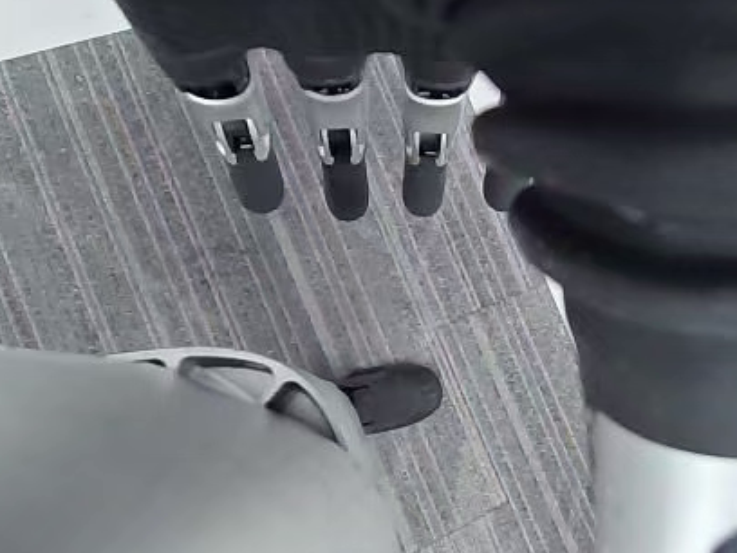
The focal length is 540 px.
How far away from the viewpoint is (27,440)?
11.5cm

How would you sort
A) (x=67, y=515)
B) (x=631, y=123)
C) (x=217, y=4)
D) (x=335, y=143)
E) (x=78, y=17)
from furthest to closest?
(x=78, y=17) → (x=335, y=143) → (x=67, y=515) → (x=217, y=4) → (x=631, y=123)

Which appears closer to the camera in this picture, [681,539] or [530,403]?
[681,539]

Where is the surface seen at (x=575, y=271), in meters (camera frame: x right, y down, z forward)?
(0.023, 0.000, 0.058)

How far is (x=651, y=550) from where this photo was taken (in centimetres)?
6.9

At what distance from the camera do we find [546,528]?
0.569m

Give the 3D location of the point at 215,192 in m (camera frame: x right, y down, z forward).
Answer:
(-0.148, -0.084, 0.567)

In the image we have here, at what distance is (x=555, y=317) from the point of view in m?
0.576

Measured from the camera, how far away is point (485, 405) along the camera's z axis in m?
0.571

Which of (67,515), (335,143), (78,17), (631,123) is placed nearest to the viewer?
(631,123)

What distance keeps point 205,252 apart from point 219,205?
48 millimetres

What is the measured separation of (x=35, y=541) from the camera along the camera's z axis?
0.097m

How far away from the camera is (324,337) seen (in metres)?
0.567

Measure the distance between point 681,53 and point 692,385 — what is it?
1.37 inches

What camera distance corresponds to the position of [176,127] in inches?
22.39

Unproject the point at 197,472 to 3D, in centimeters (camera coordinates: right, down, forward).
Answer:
(-4.0, 4.7, 14.3)

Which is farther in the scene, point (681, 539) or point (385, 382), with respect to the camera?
point (385, 382)

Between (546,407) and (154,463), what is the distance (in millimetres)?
508

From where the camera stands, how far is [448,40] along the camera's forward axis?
0.061 meters

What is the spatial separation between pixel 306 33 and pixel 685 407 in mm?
71

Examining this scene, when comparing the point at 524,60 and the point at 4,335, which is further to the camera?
the point at 4,335

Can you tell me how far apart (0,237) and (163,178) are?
149mm

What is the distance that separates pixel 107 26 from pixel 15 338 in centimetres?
30.5
